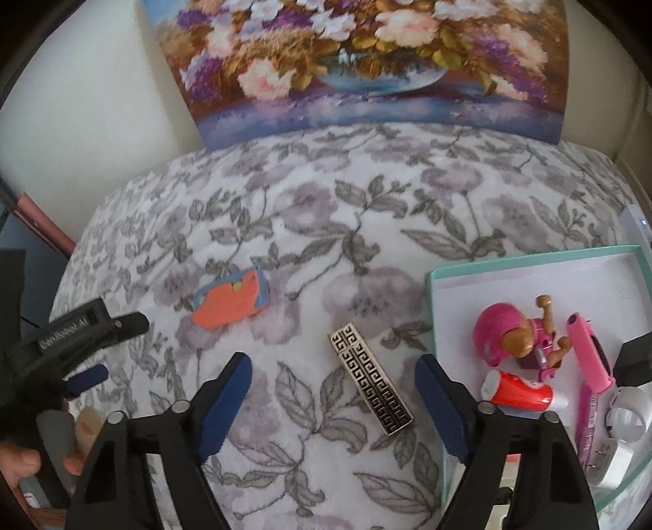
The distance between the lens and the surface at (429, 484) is 109 millimeters.
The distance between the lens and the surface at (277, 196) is 271 millimeters.
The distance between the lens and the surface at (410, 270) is 191 millimeters.
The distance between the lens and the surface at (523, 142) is 245 millimeters.
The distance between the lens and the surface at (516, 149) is 238 millimeters.
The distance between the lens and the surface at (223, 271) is 237 millimeters.
